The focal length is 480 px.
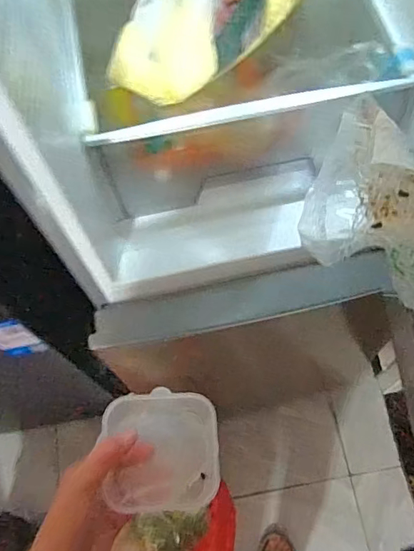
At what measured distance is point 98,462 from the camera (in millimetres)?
374

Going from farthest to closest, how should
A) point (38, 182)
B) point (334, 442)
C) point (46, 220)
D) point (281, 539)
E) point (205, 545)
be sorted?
point (334, 442)
point (281, 539)
point (205, 545)
point (46, 220)
point (38, 182)

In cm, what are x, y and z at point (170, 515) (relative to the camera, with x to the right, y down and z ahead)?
(-8.7, 59.1, 112.6)

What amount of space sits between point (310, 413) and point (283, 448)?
0.134 m

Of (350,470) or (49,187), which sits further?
(350,470)

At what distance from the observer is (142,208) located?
75.3 centimetres

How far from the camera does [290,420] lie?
1385mm

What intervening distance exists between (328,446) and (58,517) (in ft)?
3.752

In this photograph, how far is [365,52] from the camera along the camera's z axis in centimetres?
69.1

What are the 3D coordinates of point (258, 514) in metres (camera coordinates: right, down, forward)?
(0.147, 0.686, 1.299)

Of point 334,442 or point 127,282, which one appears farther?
point 334,442

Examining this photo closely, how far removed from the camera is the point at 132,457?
1.460ft

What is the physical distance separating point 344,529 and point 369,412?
340 millimetres

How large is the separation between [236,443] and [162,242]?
852mm

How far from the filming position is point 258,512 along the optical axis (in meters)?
1.302

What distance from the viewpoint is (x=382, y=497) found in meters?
1.270

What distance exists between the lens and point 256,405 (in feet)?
4.562

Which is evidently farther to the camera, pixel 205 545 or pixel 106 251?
pixel 205 545

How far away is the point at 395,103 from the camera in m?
0.640

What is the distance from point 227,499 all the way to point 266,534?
0.840ft

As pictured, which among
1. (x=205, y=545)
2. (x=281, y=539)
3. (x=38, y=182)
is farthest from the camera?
(x=281, y=539)

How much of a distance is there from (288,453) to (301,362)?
273 mm

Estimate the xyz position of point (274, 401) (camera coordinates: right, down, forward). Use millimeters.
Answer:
(204, 382, 1396)
